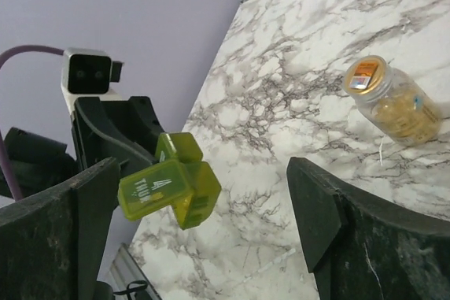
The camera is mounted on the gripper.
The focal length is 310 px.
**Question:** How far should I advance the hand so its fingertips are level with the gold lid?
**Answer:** 108 millimeters

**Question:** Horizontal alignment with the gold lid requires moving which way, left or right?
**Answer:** Right

